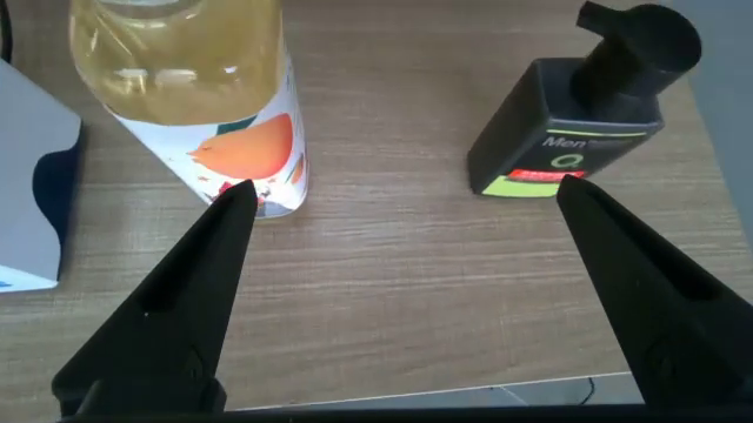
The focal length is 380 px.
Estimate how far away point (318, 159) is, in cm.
25.5
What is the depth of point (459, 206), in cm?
25.4
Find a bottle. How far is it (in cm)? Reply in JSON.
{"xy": [579, 113], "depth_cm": 16.4}
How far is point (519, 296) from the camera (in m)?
0.239
